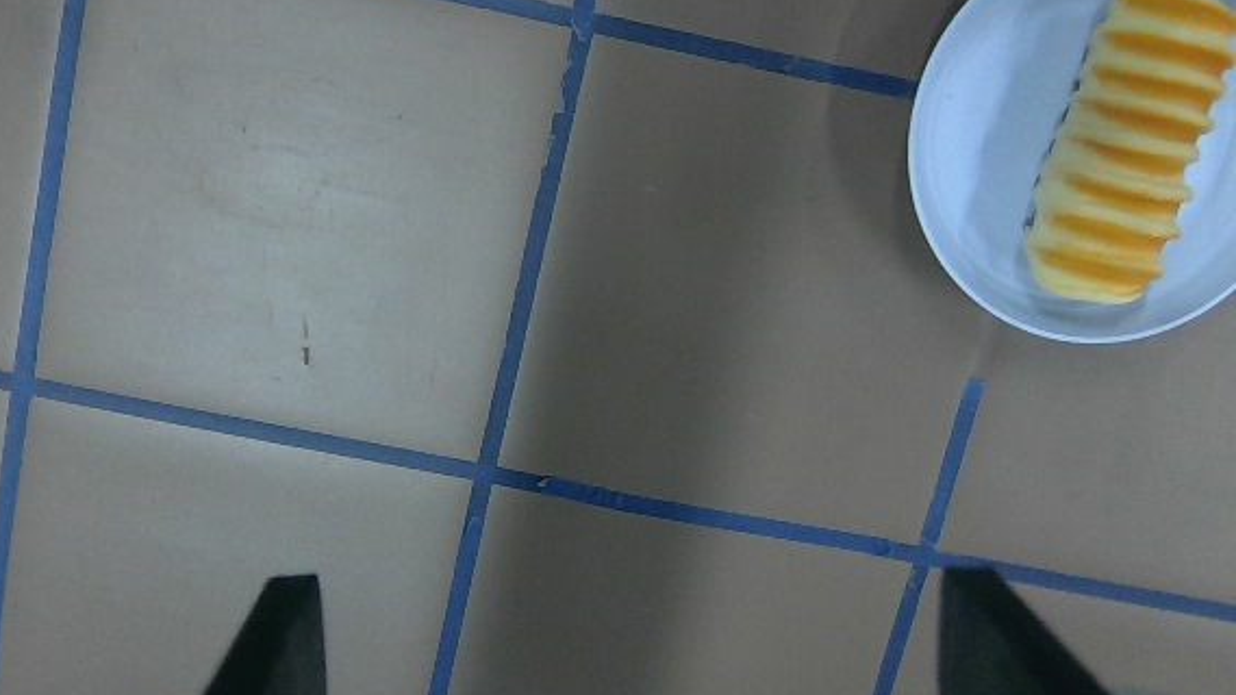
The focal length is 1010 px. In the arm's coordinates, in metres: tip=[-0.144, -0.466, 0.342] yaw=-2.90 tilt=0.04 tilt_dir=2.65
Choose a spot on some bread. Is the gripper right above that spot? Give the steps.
Bread: at (1113, 192)
Going straight down, the gripper lands at: (555, 246)
Gap right in the image ≈ 0.260 m
Gap up in the image ≈ 0.026 m
Image right, in the arm's axes = (cos(yaw), sin(yaw)) = (cos(-2.90), sin(-2.90)) = (-0.971, -0.239)
Image up, in the arm's axes = (-sin(yaw), cos(yaw)) = (0.239, -0.971)
Move = gap right × image right + gap up × image up = 0.260 × (-0.971, -0.239) + 0.026 × (0.239, -0.971) = (-0.246, -0.087) m
Goal = tip + move = (-0.144, -0.466) + (-0.246, -0.087) = (-0.390, -0.553) m
Length of the move = √((-0.246)² + (-0.087)²) = 0.261 m
Lined up (within 0.02 m)? 0.261 ≥ 0.02, so no
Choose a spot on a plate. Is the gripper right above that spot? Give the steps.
Plate: at (1002, 72)
Going straight down, the gripper lands at: (555, 246)
Gap right in the image ≈ 0.221 m
Gap up in the image ≈ 0.082 m
Image right, in the arm's axes = (cos(yaw), sin(yaw)) = (cos(-2.90), sin(-2.90)) = (-0.971, -0.239)
Image up, in the arm's axes = (-sin(yaw), cos(yaw)) = (0.239, -0.971)
Move = gap right × image right + gap up × image up = 0.221 × (-0.971, -0.239) + 0.082 × (0.239, -0.971) = (-0.195, -0.132) m
Goal = tip + move = (-0.144, -0.466) + (-0.195, -0.132) = (-0.339, -0.598) m
Length of the move = √((-0.195)² + (-0.132)²) = 0.235 m
Lined up (within 0.02 m)? 0.235 ≥ 0.02, so no
